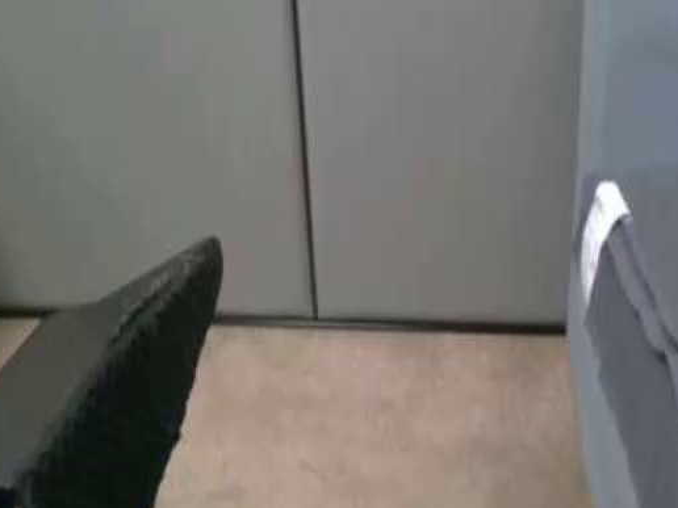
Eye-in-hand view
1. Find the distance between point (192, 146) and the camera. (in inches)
39.9
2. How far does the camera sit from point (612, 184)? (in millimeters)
560
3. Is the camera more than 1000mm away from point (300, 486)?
no
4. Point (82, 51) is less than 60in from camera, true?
yes
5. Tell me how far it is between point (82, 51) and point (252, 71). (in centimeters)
25.4
